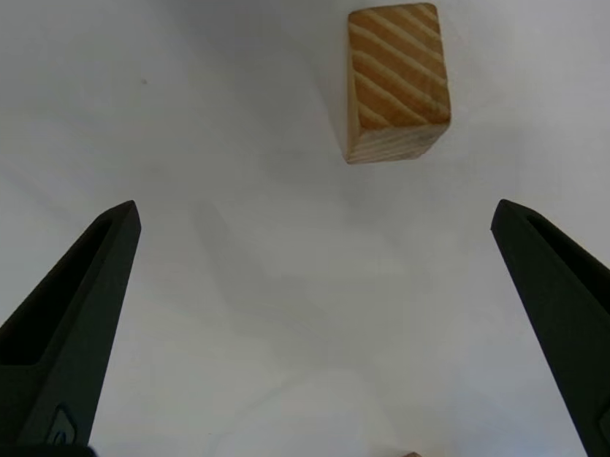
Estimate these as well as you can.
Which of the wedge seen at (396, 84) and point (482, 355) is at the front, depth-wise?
the wedge seen at (396, 84)

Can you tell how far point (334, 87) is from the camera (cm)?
14.5 centimetres

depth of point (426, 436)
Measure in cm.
27.3 centimetres

